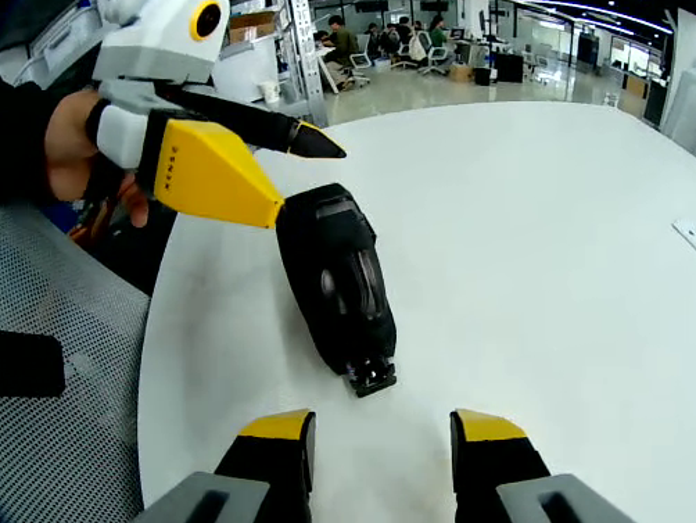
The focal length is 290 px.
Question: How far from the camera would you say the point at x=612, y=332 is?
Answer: about 0.140 m

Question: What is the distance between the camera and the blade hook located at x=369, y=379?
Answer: about 0.151 m

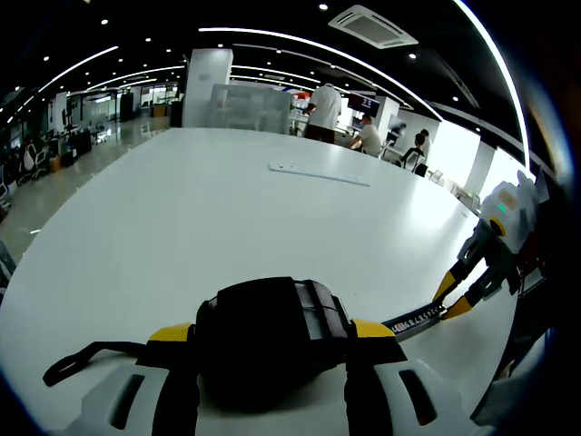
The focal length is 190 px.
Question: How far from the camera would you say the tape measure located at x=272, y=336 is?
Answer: about 0.066 m

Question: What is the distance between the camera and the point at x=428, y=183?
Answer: about 1.040 m

